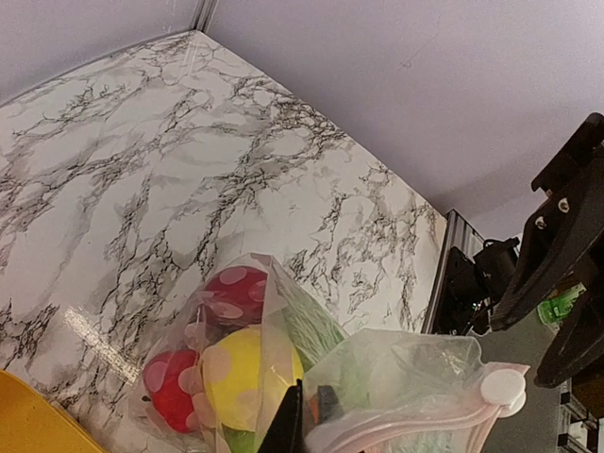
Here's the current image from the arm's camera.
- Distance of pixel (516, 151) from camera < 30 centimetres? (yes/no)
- no
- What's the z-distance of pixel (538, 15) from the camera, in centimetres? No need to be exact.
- Close to 35 centimetres.
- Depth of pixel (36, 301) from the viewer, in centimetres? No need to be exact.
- Depth: 23 centimetres.
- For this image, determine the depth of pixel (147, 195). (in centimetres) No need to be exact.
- It's 35 centimetres away.
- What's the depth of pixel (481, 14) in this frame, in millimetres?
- About 396 millimetres.
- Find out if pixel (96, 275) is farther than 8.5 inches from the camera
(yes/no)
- yes
